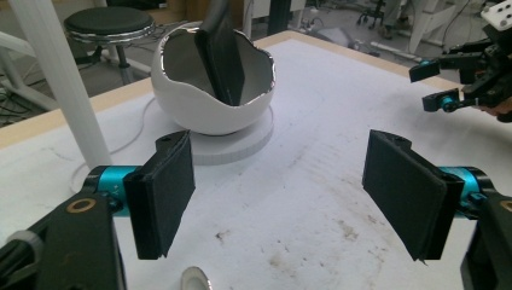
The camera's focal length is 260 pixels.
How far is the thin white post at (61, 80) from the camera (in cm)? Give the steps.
Real span ≈ 2.0 cm
Opposite edges: (50, 86), (78, 73)
Apparent span = √((78 − 50)² + (86 − 73)²) = 31 px
Depth = focal length × real span ÷ apparent span = 260 × 2.0 ÷ 31 = 16.8 cm
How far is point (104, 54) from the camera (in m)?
1.78
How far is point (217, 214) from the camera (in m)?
0.24
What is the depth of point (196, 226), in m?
0.23
